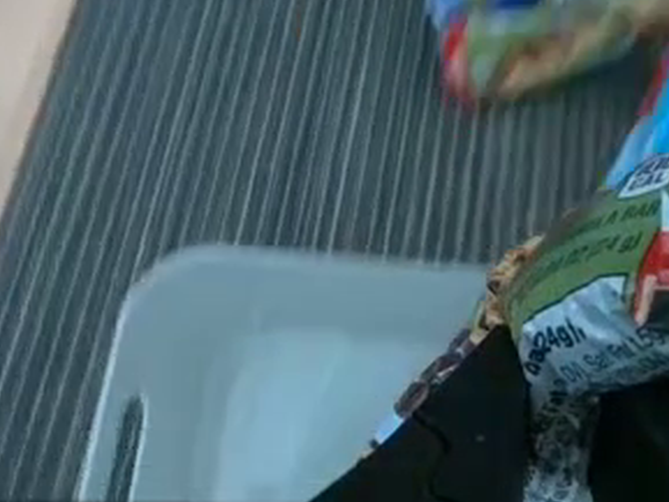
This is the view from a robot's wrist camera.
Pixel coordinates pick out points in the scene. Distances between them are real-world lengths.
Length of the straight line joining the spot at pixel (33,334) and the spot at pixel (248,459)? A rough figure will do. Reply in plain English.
It's about 0.09 m.

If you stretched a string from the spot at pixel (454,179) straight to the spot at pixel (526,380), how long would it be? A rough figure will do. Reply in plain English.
Roughly 0.22 m in a straight line.

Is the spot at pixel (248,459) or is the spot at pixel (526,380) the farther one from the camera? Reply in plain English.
The farther one is the spot at pixel (248,459).

